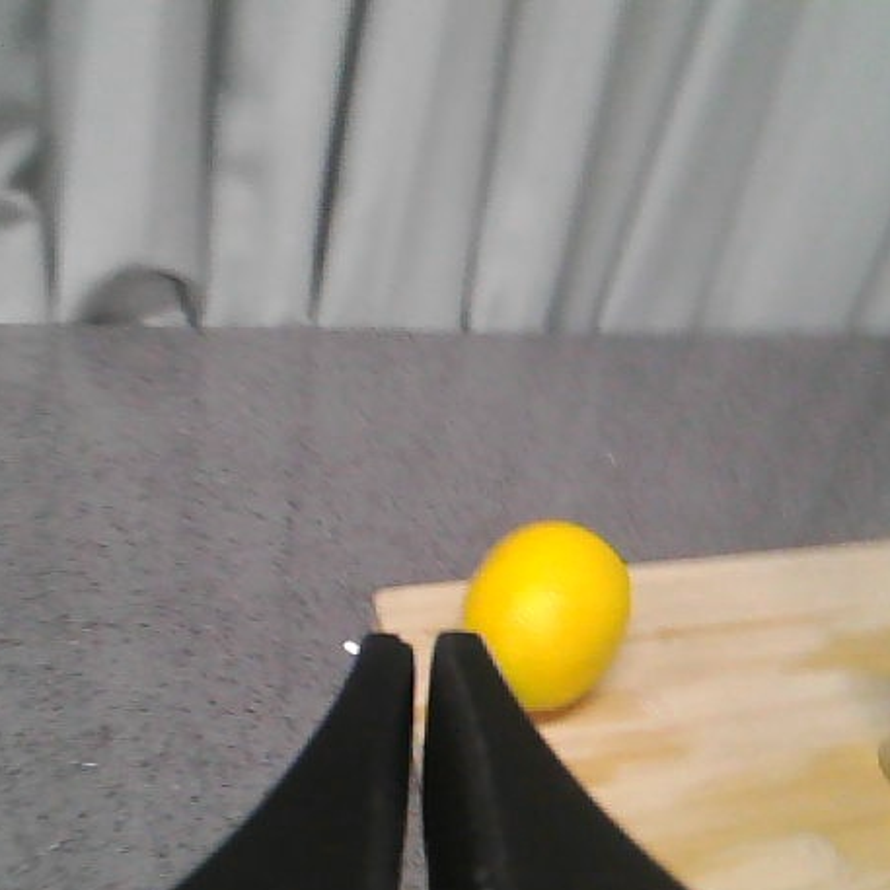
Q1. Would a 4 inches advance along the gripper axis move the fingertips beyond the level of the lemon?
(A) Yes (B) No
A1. B

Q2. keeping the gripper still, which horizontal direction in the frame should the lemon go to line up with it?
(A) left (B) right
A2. A

